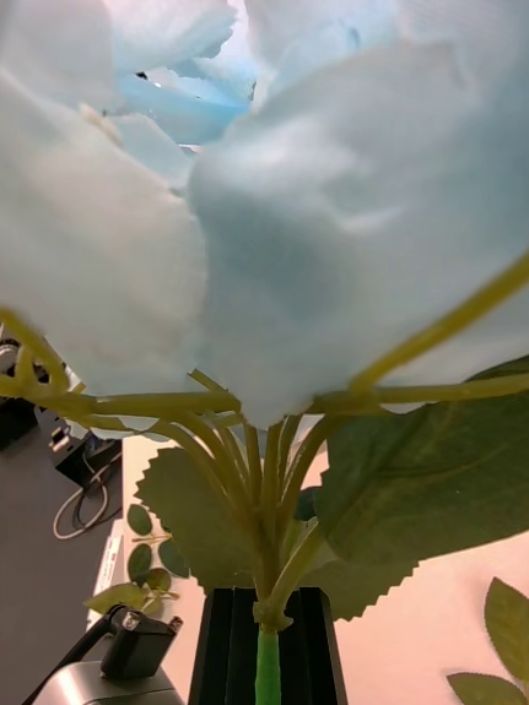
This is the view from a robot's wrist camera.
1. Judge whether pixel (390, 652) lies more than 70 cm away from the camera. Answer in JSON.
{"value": false}
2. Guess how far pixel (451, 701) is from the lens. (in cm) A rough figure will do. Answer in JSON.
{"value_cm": 37}
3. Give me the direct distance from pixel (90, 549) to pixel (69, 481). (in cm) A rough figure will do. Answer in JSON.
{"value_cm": 39}
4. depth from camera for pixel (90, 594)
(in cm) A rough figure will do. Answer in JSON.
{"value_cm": 152}
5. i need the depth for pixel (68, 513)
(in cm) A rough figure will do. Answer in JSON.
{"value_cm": 183}
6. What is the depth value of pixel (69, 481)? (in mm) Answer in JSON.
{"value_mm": 1947}
